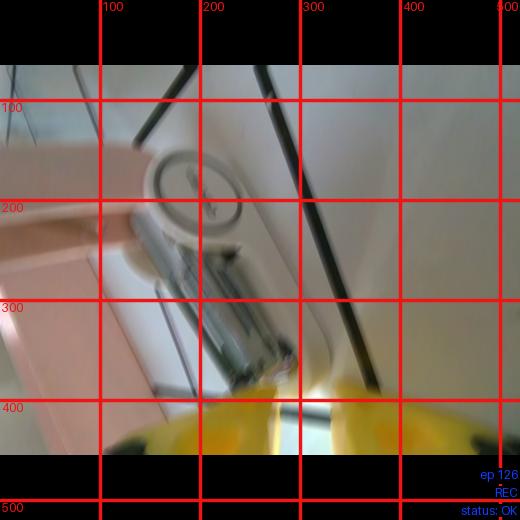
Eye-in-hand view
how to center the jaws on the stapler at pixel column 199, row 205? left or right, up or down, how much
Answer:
left by 0.9 inches; up by 1.9 inches
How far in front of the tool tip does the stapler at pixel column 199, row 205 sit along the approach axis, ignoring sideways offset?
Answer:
0.4 inches
